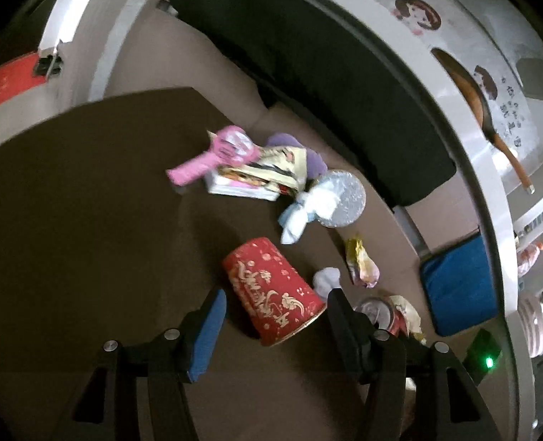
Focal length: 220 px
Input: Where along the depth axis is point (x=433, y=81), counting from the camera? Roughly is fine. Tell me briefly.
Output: Depth: 21 cm.
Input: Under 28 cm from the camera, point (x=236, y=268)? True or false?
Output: True.
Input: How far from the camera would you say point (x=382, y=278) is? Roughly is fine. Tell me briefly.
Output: 45 cm from the camera.
